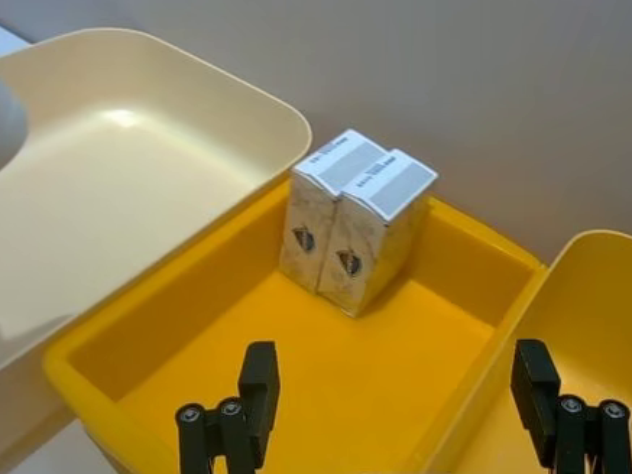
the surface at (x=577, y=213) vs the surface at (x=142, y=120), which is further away Looks like the surface at (x=142, y=120).
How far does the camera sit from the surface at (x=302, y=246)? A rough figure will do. The depth is 38 centimeters.
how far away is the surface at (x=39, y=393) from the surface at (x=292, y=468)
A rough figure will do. My estimate is 14 centimeters.
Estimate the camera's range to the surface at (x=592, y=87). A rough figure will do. It's about 29 centimeters away.
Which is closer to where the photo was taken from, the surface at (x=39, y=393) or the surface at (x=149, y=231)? The surface at (x=39, y=393), it seems.
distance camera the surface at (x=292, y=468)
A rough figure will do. It's 32 centimeters away.
